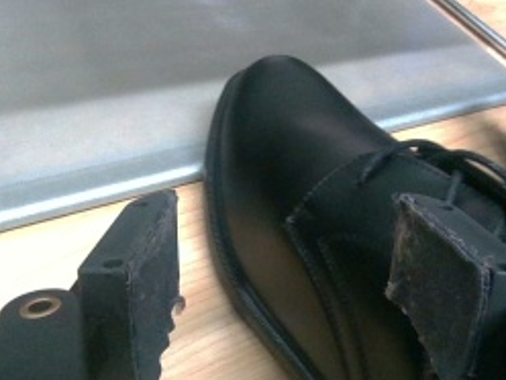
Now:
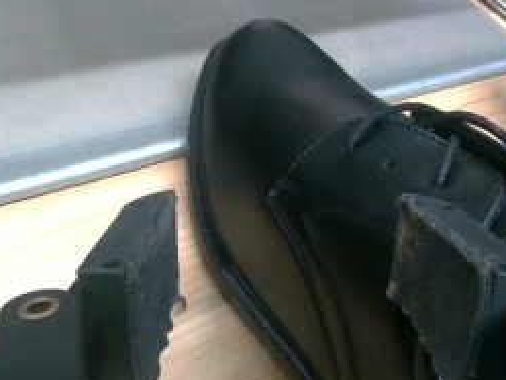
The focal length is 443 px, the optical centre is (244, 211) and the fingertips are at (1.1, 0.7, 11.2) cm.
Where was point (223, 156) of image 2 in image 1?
[241, 182]
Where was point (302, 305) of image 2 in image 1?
[318, 324]
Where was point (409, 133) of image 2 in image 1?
[416, 168]
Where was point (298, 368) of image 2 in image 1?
out of view
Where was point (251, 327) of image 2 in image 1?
[266, 344]
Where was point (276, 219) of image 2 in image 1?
[293, 244]
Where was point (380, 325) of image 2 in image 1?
[392, 342]
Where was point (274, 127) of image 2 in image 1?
[291, 157]
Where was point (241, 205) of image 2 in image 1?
[259, 230]
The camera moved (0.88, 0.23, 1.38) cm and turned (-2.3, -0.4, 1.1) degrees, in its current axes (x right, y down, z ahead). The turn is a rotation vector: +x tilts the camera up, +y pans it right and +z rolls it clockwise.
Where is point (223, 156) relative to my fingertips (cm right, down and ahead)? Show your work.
Match in image 1: (241, 182)
Lens distortion: small
Corrected for the turn = (241, 182) rotated by (2.3, 0.4, -1.1) degrees = (243, 164)
Parallax in x = 243 - 223 = 20 px
Pixels from centre = 243 - 244 = -1 px
Depth = (focal length * move right - pixels from centre * move ahead) / parallax = (443 * 0.88 - (-1) * 1.38) / 20 = (389.84 - (-1.38)) / 20 = 391.22 / 20 = 19.6 cm
Right of the camera = (x - centre x) * depth / focal length = (223 - 244) * 19.6 / 443 = -0.9 cm
Down from the camera = (y - centre y) * depth / focal length = (156 - 211) * 19.6 / 443 = -2.4 cm
From the fingertips = (right, down, depth) - fingertips = (-0.9, -2.4, 19.6) - (1.1, 0.7, 11.2) = (-2.0, -3.1, 8.4) cm
Between the fingers? no
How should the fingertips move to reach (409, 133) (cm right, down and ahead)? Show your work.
Match in image 1: (416, 168)
Lens distortion: small
Corrected for the turn = (416, 168) rotated by (2.3, 0.4, -1.1) degrees = (419, 146)
Parallax in y = 146 - 133 = 13 px
Pixels from centre = 146 - 211 = -65 px
Depth = (focal length * move down - pixels from centre * move ahead) / parallax = (443 * 0.23 - (-65) * 1.38) / 13 = (101.89 - (-89.7)) / 13 = 191.59 / 13 = 14.7 cm
Right of the camera = (x - centre x) * depth / focal length = (409 - 244) * 14.7 / 443 = 5.5 cm
Down from the camera = (y - centre y) * depth / focal length = (133 - 211) * 14.7 / 443 = -2.6 cm
From the fingertips = (right, down, depth) - fingertips = (5.5, -2.6, 14.7) - (1.1, 0.7, 11.2) = (4.4, -3.3, 3.5) cm
Between the fingers? no
